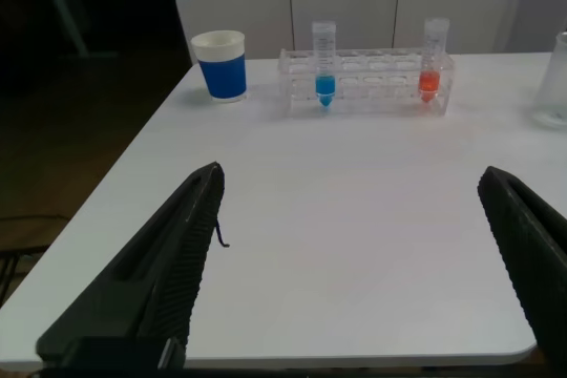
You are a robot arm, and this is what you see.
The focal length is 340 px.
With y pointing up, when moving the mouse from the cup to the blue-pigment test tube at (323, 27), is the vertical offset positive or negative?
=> positive
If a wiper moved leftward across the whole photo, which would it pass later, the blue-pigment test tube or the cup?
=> the cup
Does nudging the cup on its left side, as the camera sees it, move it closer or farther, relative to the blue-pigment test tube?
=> closer
